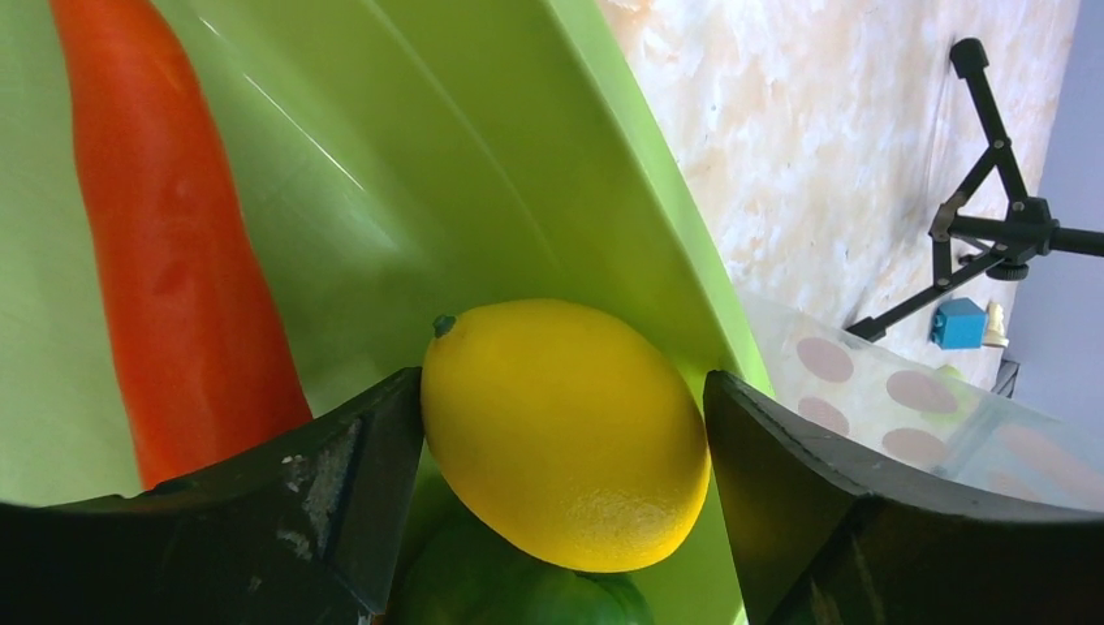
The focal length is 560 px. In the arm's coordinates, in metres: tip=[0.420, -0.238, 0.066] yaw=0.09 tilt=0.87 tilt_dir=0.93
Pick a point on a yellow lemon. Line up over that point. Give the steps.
Yellow lemon: at (565, 429)
Where the gripper would land: (561, 385)
Offset right in the image ≈ -0.015 m
Offset up in the image ≈ 0.000 m
Image right, in the arm's axes = (cos(yaw), sin(yaw)) = (cos(0.09), sin(0.09)) = (0.996, 0.090)
Image up, in the arm's axes = (-sin(yaw), cos(yaw)) = (-0.090, 0.996)
Move = offset right × image right + offset up × image up = -0.015 × (0.996, 0.090) + 0.000 × (-0.090, 0.996) = (-0.015, -0.001) m
Target = tip + move = (0.420, -0.238) + (-0.015, -0.001) = (0.405, -0.239) m
Distance to move = √((-0.015)² + (-0.001)²) = 0.015 m
Lined up to begin with (within 0.02 m)? 0.015 < 0.02, so yes
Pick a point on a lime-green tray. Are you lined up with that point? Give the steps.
Lime-green tray: at (457, 172)
Where the gripper would land: (561, 385)
Offset right in the image ≈ -0.019 m
Offset up in the image ≈ 0.055 m
Image right, in the arm's axes = (cos(yaw), sin(yaw)) = (cos(0.09), sin(0.09)) = (0.996, 0.090)
Image up, in the arm's axes = (-sin(yaw), cos(yaw)) = (-0.090, 0.996)
Move = offset right × image right + offset up × image up = -0.019 × (0.996, 0.090) + 0.055 × (-0.090, 0.996) = (-0.024, 0.053) m
Target = tip + move = (0.420, -0.238) + (-0.024, 0.053) = (0.396, -0.185) m
Distance to move = √((-0.024)² + 0.053²) = 0.058 m
Lined up (within 0.02 m)? 0.058 ≥ 0.02, so no
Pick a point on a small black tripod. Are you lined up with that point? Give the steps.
Small black tripod: at (1025, 235)
Where the gripper would land: (561, 385)
Offset right in the image ≈ 0.346 m
Offset up in the image ≈ 0.015 m
Image right, in the arm's axes = (cos(yaw), sin(yaw)) = (cos(0.09), sin(0.09)) = (0.996, 0.090)
Image up, in the arm's axes = (-sin(yaw), cos(yaw)) = (-0.090, 0.996)
Move = offset right × image right + offset up × image up = 0.346 × (0.996, 0.090) + 0.015 × (-0.090, 0.996) = (0.343, 0.046) m
Target = tip + move = (0.420, -0.238) + (0.343, 0.046) = (0.763, -0.192) m
Distance to move = √(0.343² + 0.046²) = 0.346 m
Lined up (within 0.02 m)? 0.346 ≥ 0.02, so no
